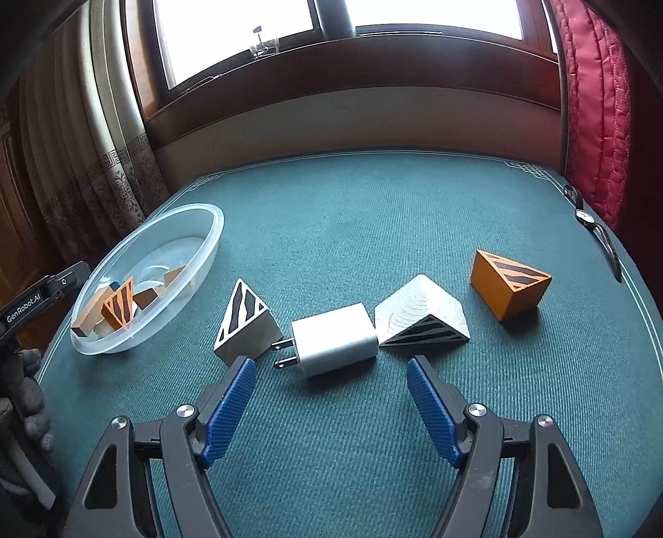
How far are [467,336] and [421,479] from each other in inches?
3.31

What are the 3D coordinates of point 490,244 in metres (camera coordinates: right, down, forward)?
(0.136, -0.040, 0.187)

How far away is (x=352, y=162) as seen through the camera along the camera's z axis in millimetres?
359

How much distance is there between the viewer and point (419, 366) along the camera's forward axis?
102 millimetres

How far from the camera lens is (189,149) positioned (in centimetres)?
52.3

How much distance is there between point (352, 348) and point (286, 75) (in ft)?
1.709

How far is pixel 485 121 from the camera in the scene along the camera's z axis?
32.9cm

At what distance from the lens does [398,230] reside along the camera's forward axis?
0.218m

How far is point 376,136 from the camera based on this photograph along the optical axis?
421 millimetres

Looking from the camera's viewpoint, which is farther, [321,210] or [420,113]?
[420,113]

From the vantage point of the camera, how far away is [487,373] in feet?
0.386

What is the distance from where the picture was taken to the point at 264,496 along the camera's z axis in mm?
92

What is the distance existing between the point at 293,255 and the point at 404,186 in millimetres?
165

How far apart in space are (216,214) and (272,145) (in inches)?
13.57

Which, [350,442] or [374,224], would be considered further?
[374,224]

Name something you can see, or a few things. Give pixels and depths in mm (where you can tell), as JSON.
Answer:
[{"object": "wristwatch", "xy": [593, 224]}, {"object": "pale wooden wedge", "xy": [423, 319], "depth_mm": 122}, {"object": "white striped wedge", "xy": [245, 327], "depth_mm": 134}, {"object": "orange striped wedge", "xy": [508, 286], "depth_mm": 121}, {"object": "bowl", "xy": [182, 224], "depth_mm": 283}, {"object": "green table", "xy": [373, 215], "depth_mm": 241}]

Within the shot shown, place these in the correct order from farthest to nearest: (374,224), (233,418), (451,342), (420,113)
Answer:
(420,113) > (374,224) > (451,342) > (233,418)

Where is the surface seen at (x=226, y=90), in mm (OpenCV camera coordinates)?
(-234, -444, 394)
